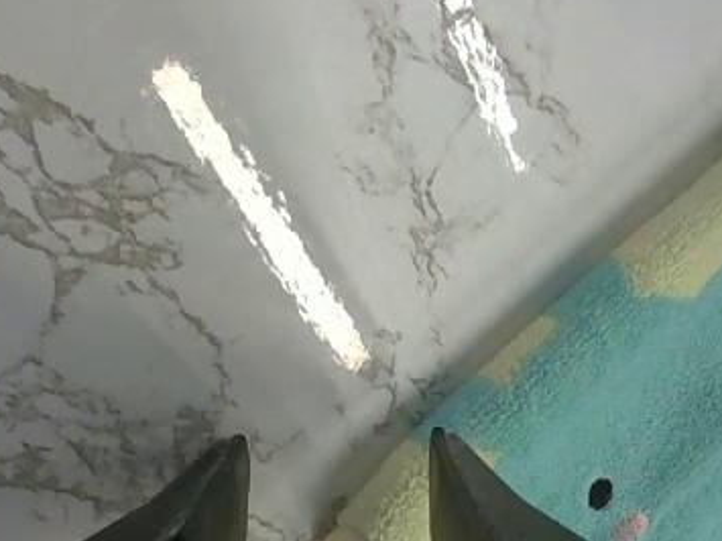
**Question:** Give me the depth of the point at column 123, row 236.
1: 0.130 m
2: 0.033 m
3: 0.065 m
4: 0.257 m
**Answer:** 1

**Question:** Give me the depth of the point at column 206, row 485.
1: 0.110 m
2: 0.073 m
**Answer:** 1

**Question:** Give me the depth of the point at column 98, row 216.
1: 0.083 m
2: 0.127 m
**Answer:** 2

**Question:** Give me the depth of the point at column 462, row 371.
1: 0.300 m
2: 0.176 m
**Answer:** 2

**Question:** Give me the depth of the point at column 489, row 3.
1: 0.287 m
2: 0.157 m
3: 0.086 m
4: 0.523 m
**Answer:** 2

